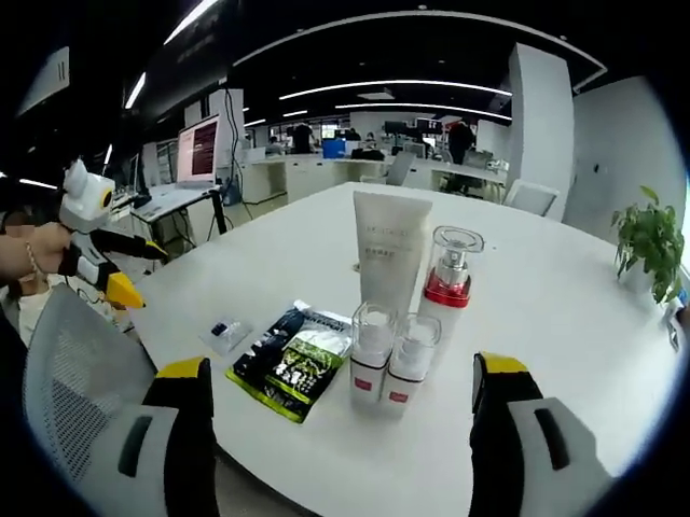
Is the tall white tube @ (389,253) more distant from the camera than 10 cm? Yes
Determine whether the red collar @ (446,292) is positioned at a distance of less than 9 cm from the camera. No
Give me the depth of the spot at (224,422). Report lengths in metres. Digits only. 0.170
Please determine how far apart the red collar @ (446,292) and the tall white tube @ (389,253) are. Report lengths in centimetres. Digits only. 5.4
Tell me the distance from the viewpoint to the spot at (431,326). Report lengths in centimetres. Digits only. 13.5
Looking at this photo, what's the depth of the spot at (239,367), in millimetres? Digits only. 236
